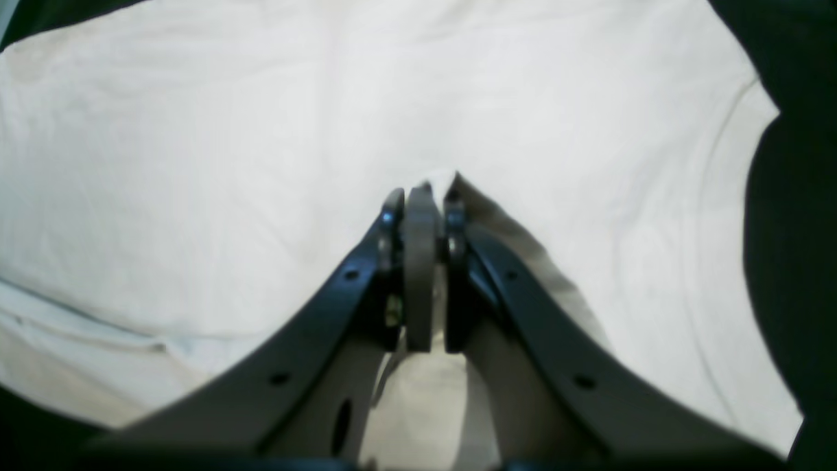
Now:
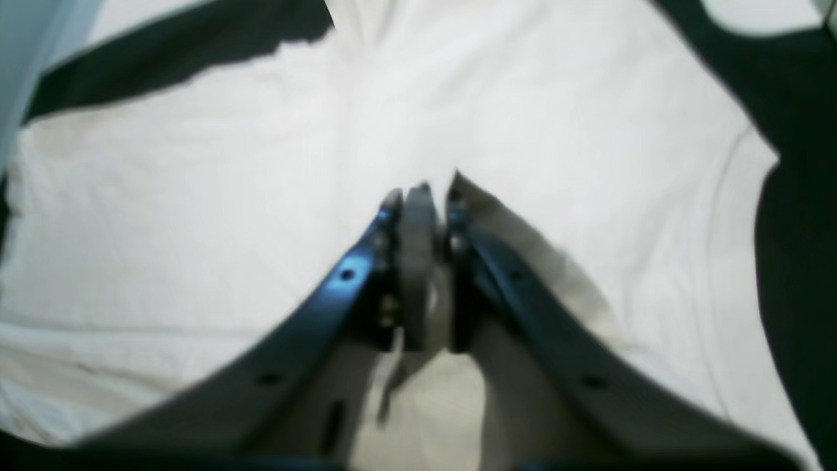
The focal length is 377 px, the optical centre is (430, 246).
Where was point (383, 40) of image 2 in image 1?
out of view
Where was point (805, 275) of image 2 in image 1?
[788, 231]
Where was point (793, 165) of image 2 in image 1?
[789, 120]
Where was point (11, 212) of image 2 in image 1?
out of view
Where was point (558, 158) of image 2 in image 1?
[559, 103]
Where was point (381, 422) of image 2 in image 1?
hidden
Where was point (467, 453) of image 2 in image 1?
[452, 387]
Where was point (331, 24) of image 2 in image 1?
out of view
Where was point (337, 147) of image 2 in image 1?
[327, 82]
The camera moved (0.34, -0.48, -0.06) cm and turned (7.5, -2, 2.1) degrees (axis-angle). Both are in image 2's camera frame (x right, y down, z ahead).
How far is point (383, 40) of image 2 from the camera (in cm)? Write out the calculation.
Same point in image 1: out of view, so can't triangulate
Depth by eye: about 31.9 cm
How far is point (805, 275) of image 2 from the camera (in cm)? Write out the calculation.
Same point in image 1: (788, 231)
Lens distortion: small
With the camera's turn undone = (788, 231) rotated by (-7.5, 2, -2.1) degrees = (814, 267)
Parallax in x = 814 - 805 = 9 px, too small to triangulate
Depth by eye: about 18.1 cm
